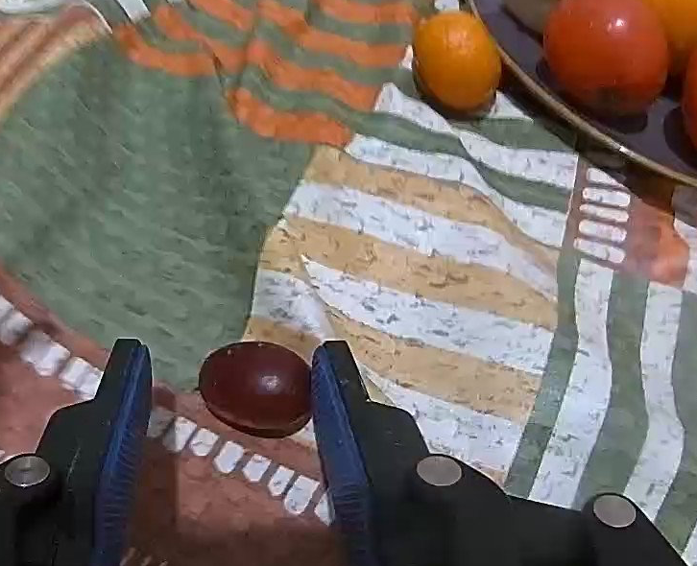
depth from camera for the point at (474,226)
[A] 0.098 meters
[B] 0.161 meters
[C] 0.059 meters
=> B
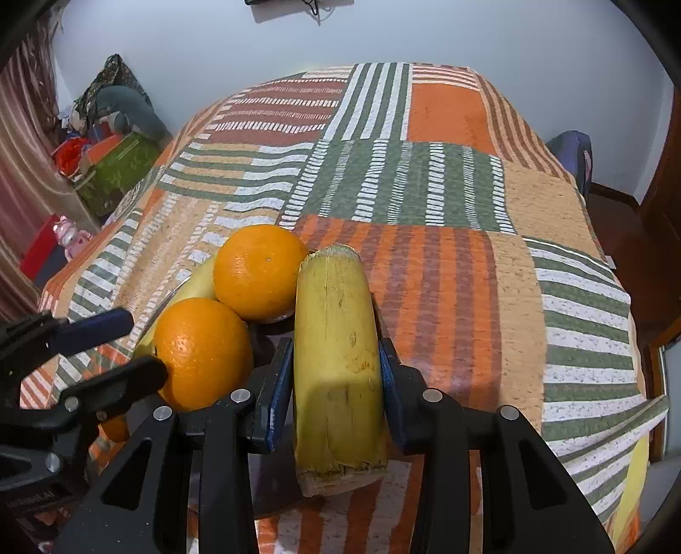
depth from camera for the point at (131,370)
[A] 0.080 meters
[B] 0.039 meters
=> A
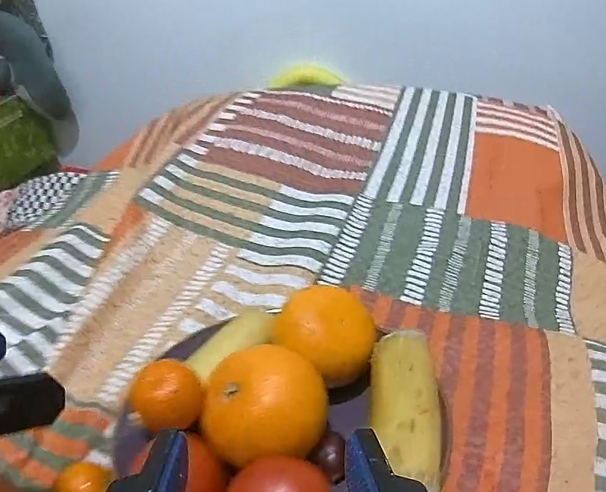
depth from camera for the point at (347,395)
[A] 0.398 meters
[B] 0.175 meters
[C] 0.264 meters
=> C
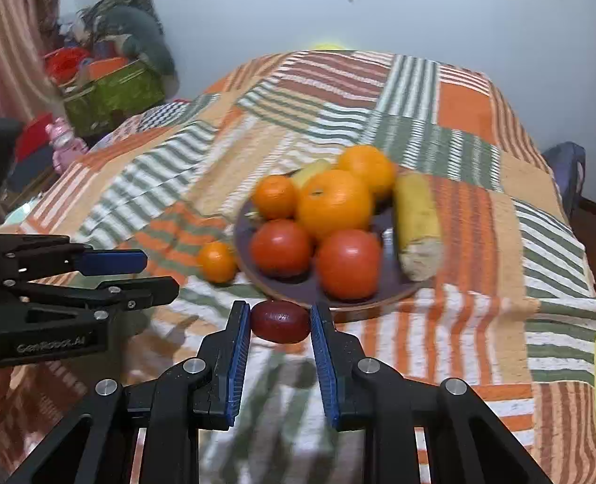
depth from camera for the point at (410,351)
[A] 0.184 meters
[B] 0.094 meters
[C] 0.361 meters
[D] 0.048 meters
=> A
